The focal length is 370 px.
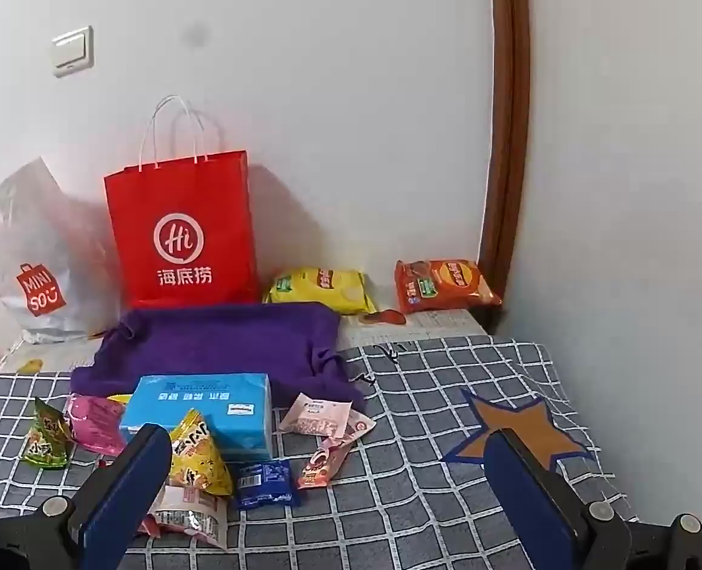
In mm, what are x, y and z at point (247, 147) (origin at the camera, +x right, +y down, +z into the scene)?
(-175, -242, 598)

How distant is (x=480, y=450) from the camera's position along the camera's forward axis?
35.9 cm

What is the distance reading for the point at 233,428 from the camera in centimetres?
31.9

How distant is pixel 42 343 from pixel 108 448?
0.39m

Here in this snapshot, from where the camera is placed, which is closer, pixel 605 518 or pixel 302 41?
pixel 605 518

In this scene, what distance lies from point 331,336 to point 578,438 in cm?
36.2

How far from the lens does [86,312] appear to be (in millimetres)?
520

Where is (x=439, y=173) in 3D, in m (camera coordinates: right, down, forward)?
(0.170, -0.214, 0.679)

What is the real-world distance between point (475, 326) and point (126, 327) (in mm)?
585

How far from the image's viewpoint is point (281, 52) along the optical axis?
1.756 ft

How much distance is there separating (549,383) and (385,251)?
1.277 ft

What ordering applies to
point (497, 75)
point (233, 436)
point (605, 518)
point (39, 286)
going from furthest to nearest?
1. point (497, 75)
2. point (39, 286)
3. point (233, 436)
4. point (605, 518)

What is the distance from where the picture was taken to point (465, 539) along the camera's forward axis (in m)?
0.26

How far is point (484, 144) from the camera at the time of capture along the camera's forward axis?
66.5cm

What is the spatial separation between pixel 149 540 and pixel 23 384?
0.37 meters

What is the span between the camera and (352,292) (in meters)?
0.65

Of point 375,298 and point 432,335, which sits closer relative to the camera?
point 432,335

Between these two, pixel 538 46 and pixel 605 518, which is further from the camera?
pixel 538 46

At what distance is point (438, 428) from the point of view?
394 millimetres

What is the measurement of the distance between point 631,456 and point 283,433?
0.47 metres

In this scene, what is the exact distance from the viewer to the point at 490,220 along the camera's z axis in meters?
0.71

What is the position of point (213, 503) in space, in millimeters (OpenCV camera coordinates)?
(-120, 191, 271)

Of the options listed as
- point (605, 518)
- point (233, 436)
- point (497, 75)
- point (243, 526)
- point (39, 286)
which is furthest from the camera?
point (497, 75)
